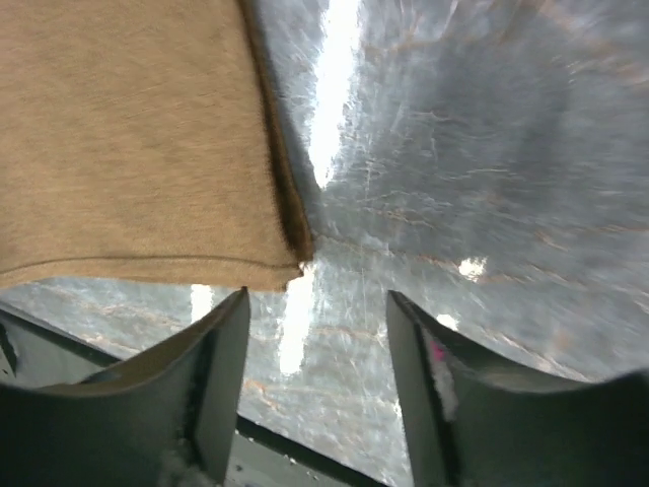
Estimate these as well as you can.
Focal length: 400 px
Query: Relative to the gripper, how far over to the left or right is the cloth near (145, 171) in centimetres? Roughly is fine.
Result: 8 cm to the left.
Query: Tell me the distance from the camera to the cloth. Answer in centimetres. Roughly is fine.
Result: 18 cm.
